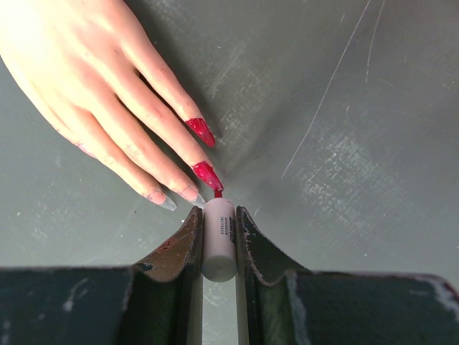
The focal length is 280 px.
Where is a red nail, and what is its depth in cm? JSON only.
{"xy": [198, 125], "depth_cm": 15.7}
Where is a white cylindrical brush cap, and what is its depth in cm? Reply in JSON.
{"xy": [219, 248], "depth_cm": 11.2}
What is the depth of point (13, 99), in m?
0.196
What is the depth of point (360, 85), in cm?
15.5
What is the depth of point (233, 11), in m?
0.154
